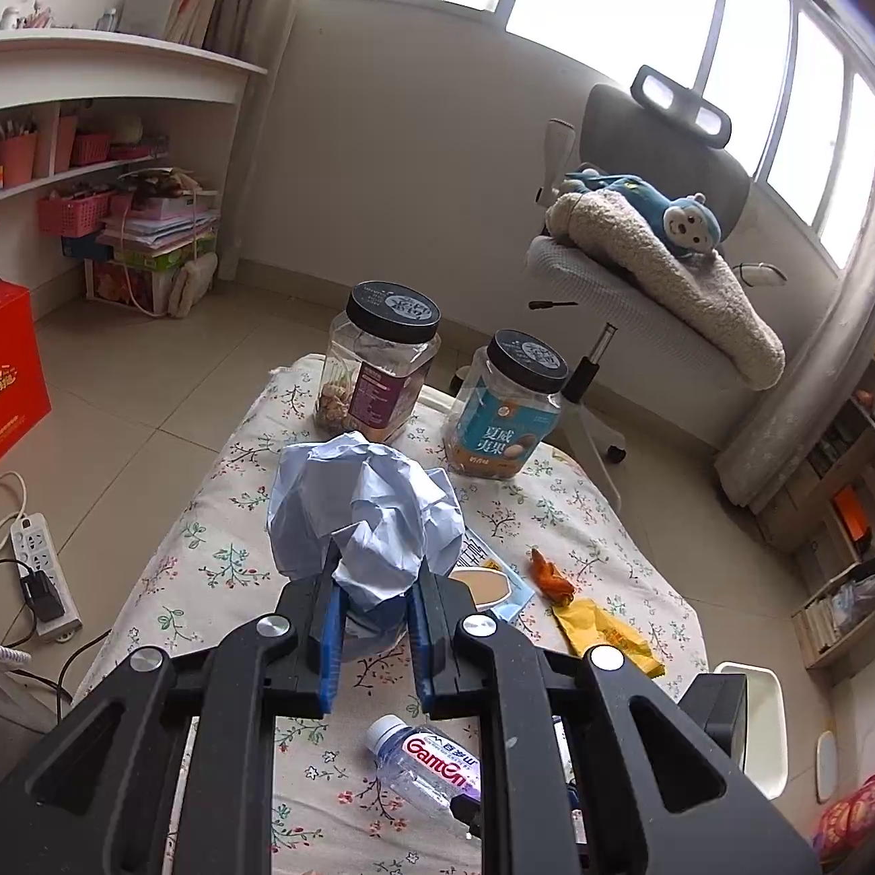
Prompt: Please estimate the real-world length of the white tissue wad, taking its longest visible dimension. Measure in millimeters. Leave out the unit.
Response: 60

Prompt: the depth at the white tissue wad (millimeters)? Leave out the unit.
Response: 107

